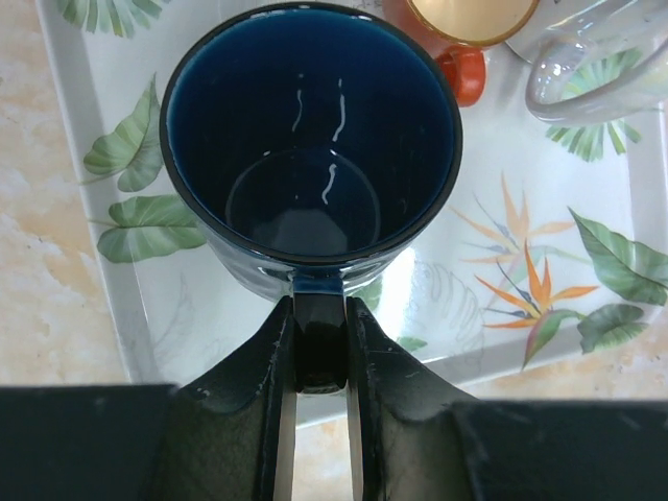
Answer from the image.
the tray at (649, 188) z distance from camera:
26 cm
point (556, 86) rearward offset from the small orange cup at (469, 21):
4 cm
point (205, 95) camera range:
14 cm
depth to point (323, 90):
16 cm
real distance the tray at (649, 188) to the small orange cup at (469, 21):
16 cm
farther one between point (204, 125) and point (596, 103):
Point (596, 103)
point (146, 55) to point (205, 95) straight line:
9 cm
